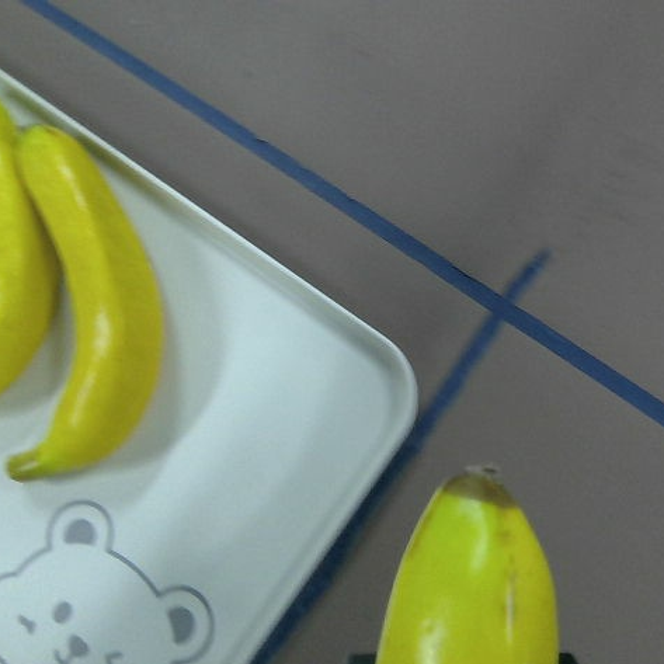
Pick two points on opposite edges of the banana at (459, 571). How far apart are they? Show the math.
Physical size: about 3.8 cm
Edge pixels: (397, 571), (549, 571)
Size in the image = 549 - 397 = 152 px
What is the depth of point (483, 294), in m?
0.337
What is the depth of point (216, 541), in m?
0.308
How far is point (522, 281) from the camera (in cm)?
33.6
